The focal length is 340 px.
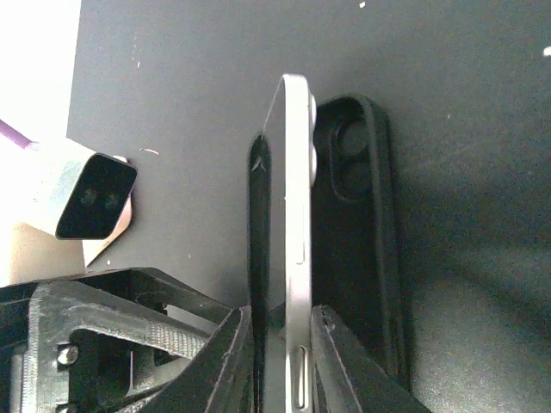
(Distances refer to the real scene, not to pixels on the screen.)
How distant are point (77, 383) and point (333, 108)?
153mm

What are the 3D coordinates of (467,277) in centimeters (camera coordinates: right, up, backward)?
(6.4, -2.3, -10.9)

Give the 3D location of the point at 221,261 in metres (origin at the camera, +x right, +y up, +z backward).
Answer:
(-0.031, -0.033, -0.206)

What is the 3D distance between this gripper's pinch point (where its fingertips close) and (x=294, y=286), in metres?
0.01

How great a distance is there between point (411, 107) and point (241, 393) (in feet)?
0.37

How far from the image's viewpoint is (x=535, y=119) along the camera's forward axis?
0.326ft

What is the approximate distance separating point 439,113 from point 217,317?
0.457 feet

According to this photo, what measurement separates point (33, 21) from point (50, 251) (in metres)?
0.58

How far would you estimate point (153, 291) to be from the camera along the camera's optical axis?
0.601 feet

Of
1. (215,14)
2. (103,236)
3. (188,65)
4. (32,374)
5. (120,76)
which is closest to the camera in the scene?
(32,374)

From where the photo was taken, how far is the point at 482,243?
0.11 metres

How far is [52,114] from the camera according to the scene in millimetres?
566

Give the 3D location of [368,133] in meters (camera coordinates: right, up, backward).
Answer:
(0.038, 0.029, -0.132)

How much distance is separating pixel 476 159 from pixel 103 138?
39.5 centimetres

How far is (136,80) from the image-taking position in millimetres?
334

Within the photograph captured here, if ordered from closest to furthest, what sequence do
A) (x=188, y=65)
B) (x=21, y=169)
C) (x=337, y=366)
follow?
(x=337, y=366)
(x=21, y=169)
(x=188, y=65)

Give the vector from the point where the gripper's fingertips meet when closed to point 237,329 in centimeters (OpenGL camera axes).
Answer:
(-1.1, 0.5, 1.8)

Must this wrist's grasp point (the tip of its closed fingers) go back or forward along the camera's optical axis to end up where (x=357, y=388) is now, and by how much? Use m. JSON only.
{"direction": "back", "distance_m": 0.041}

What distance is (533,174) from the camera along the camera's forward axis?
0.324 ft

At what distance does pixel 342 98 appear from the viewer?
0.14 meters

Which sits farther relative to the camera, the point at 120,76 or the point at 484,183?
the point at 120,76

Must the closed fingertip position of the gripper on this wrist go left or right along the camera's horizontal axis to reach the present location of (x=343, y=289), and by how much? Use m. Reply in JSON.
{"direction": "right", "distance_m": 0.027}

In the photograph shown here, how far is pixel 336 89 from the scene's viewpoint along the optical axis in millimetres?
154

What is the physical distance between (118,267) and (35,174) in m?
0.20

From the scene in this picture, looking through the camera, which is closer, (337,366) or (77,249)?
(337,366)

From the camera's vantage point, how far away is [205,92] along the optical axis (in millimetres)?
237
